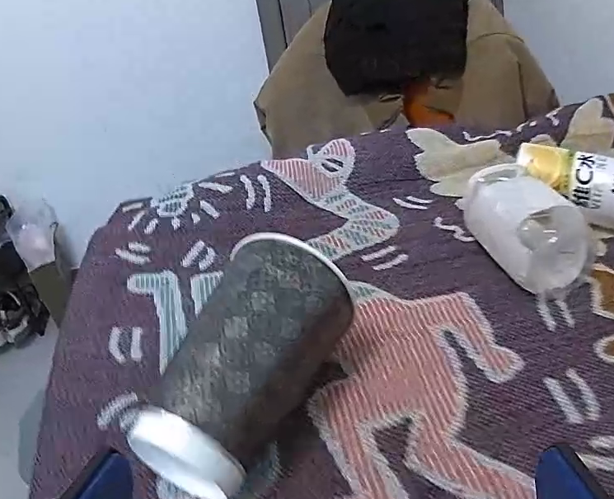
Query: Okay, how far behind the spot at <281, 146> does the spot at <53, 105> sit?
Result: 45.2 cm behind.
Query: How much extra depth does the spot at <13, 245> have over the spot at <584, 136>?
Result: Depth difference is 106.6 cm.
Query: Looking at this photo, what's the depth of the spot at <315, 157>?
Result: Estimated at 51.9 cm.
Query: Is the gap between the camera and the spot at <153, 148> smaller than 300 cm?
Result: Yes.
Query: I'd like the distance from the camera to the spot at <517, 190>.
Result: The spot at <517, 190> sits about 34.3 cm away.
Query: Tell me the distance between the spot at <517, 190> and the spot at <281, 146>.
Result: Best guess: 77.9 cm.
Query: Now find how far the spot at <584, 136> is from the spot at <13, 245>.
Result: Just about 171.9 cm.
